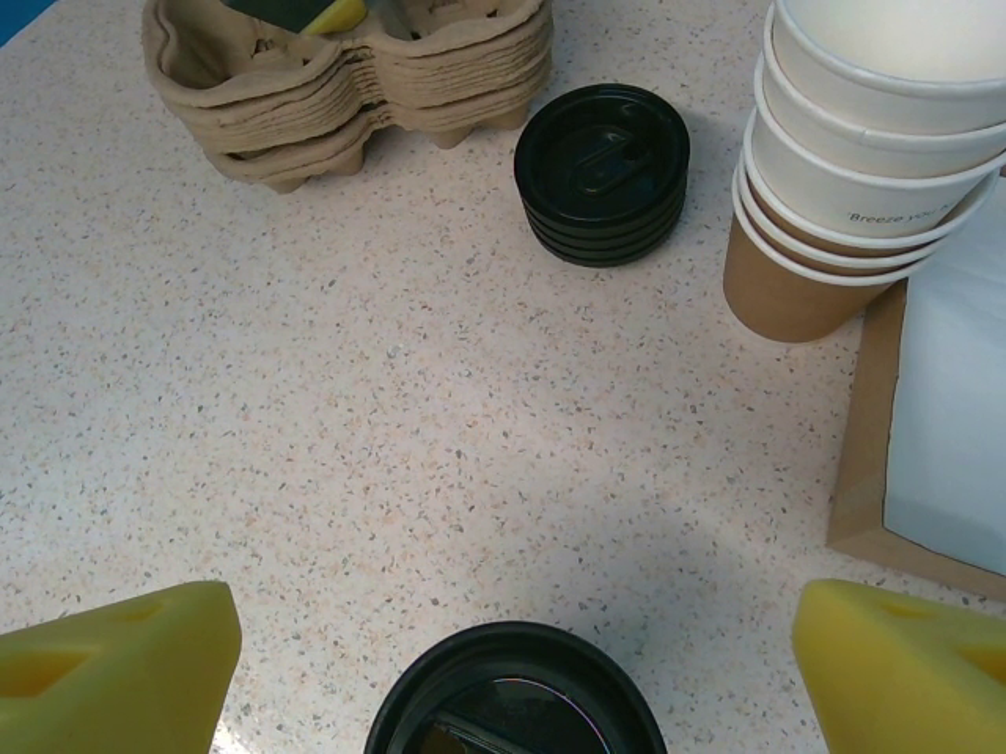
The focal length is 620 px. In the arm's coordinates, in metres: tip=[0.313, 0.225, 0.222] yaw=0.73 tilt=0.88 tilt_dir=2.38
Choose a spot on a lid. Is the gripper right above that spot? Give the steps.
Lid: at (511, 699)
Where the gripper would land: (547, 631)
Gap right in the picture ~ -0.010 m
Gap up in the picture ~ -0.018 m
Picture right, in the arm's axes = (cos(yaw), sin(yaw)) = (cos(0.73), sin(0.73)) = (0.745, 0.667)
Picture up, in the arm's axes = (-sin(yaw), cos(yaw)) = (-0.667, 0.745)
Move = gap right * picture right + gap up * picture up = -0.010 * (0.745, 0.667) + (-0.018) * (-0.667, 0.745) = (0.005, -0.020) m
New position = tip + move = (0.313, 0.225) + (0.005, -0.020) = (0.318, 0.205) m
Distance to move = sqrt(0.005**2 + (-0.020)**2) = 0.021 m
Lined up (within 0.02 m)? 0.021 >= 0.02, so no
